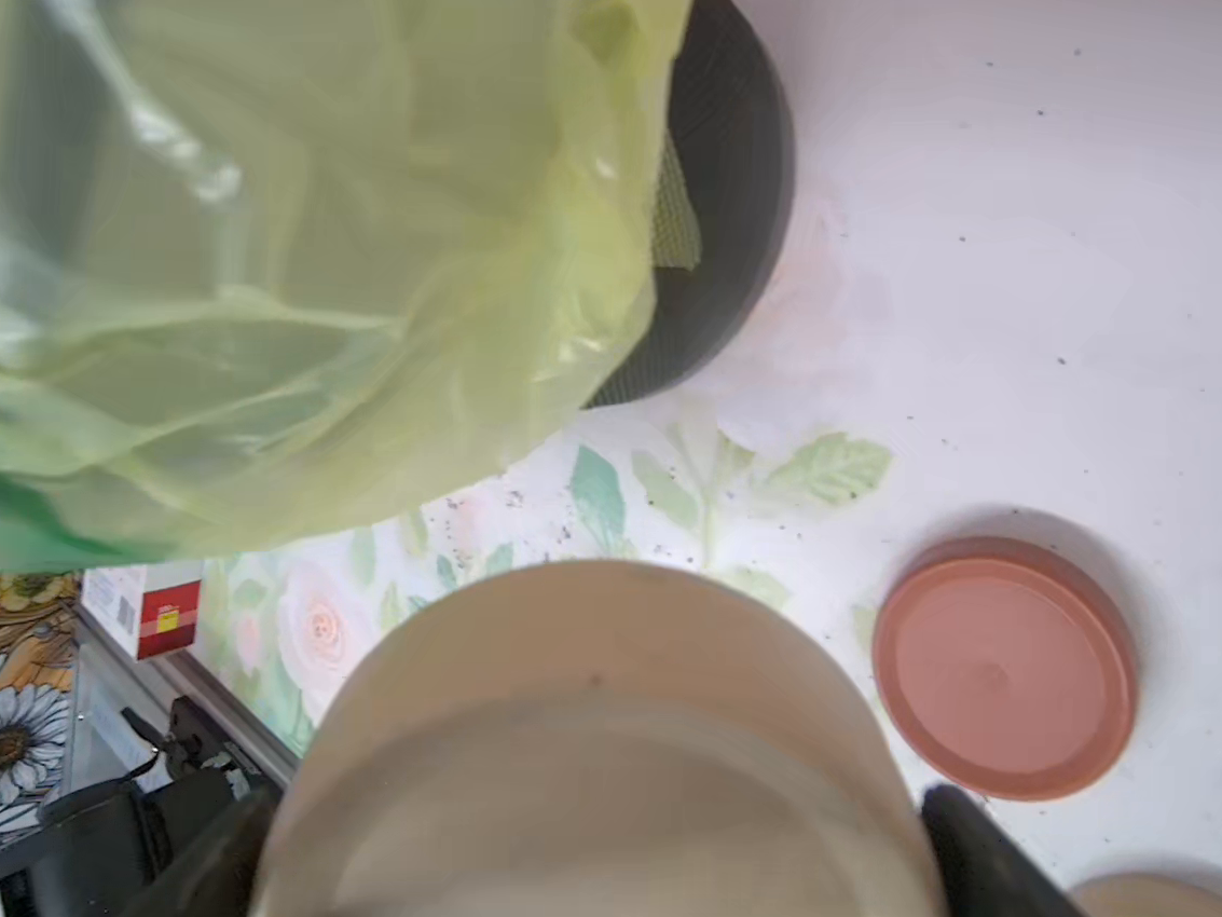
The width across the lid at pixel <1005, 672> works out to 0.08m.
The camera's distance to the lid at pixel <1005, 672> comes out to 0.26m.
